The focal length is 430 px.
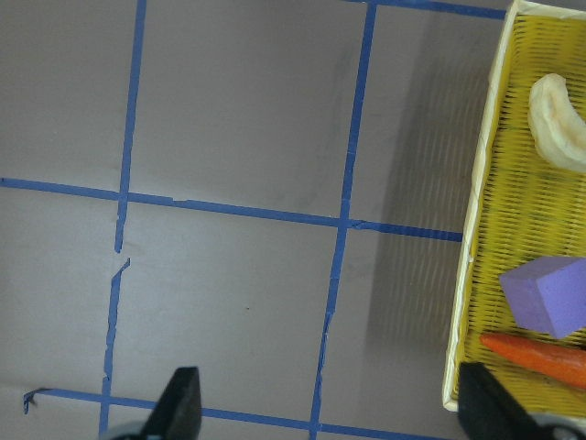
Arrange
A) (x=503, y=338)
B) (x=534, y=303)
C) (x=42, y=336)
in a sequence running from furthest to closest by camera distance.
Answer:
(x=42, y=336) > (x=503, y=338) > (x=534, y=303)

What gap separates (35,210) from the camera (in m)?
0.470

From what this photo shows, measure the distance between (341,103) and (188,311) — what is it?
0.934 feet

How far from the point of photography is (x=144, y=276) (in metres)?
0.475

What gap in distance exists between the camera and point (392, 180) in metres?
0.460

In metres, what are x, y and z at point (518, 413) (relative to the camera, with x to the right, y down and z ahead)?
(0.059, 0.051, 0.112)

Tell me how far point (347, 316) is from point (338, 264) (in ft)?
0.197

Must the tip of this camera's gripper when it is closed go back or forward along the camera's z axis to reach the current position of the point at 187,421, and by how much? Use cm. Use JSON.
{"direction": "back", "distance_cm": 3.2}

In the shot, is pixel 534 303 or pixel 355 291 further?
pixel 355 291

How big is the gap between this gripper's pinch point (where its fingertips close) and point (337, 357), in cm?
33.5

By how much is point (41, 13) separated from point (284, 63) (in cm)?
26.4

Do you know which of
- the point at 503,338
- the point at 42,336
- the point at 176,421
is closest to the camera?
the point at 176,421

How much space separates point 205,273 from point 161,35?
0.260 m

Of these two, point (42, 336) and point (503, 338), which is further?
point (42, 336)

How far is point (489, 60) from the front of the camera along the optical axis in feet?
1.464

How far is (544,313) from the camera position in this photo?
0.398m

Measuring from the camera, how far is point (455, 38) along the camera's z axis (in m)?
0.445

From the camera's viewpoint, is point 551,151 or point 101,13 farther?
point 101,13

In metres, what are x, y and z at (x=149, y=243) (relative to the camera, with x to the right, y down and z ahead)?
(-0.160, 0.024, 0.471)

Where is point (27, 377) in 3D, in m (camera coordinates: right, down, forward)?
(-0.309, 0.180, 0.489)

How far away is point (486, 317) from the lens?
1.503 ft

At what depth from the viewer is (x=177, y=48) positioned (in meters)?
0.451

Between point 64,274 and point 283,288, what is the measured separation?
0.808 ft

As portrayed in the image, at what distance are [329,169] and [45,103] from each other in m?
0.316

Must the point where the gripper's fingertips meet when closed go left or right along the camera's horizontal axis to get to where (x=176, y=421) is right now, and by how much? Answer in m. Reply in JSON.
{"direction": "left", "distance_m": 0.045}

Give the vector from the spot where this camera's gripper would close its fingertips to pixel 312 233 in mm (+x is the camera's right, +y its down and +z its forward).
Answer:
(8, -45, 307)

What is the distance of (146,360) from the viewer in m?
0.484
